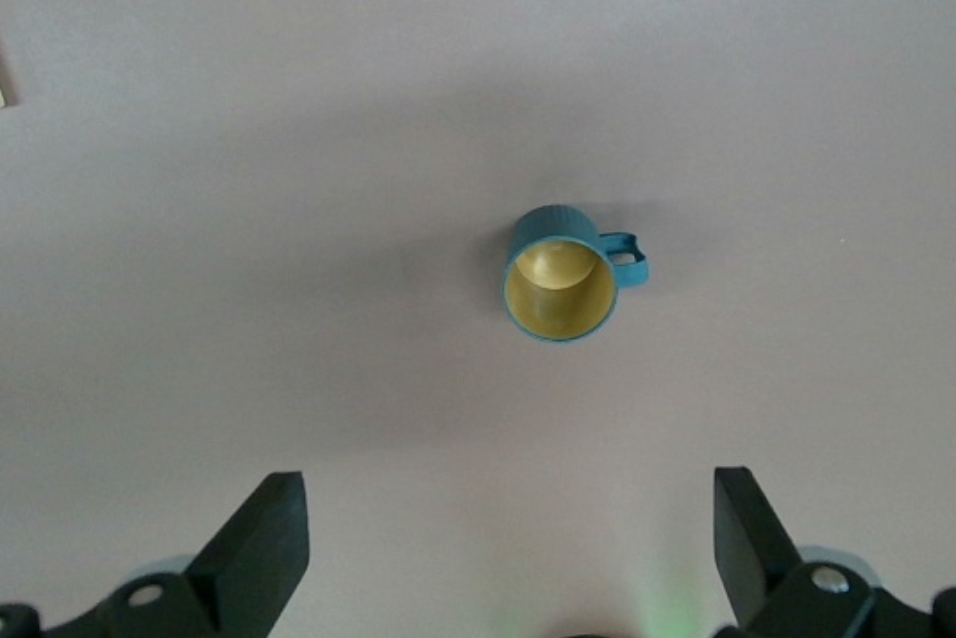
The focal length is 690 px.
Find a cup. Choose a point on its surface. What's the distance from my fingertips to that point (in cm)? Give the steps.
Where the fingertips would meet: pixel (511, 481), depth ~ 16.4 cm
Cup: pixel (565, 272), depth ~ 58.2 cm
Ahead = object depth - fingertip depth = 58.2 - 16.4 = 41.8 cm
Right of the fingertips ~ 1.8 cm
Down from the fingertips ~ -2.4 cm
Total distance = sqrt(ahead**2 + right**2 + down**2) = sqrt(41.8**2 + 1.8**2 + (-2.4)**2) = 41.9 cm
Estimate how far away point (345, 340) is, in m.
0.603
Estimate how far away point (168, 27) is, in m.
0.524
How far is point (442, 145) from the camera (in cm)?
55.4
